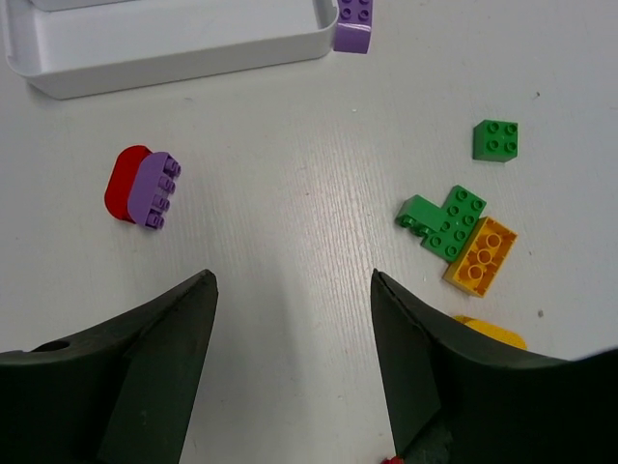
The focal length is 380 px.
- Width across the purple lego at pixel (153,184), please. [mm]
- About 32 mm across.
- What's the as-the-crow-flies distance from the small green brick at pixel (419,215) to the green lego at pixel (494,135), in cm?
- Just about 10.5 cm.
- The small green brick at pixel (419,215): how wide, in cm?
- roughly 3.5 cm
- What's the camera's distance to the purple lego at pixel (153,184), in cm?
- 30.5 cm or so.
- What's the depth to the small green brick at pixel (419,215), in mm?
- That's 313 mm.
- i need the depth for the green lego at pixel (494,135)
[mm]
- Roughly 335 mm.
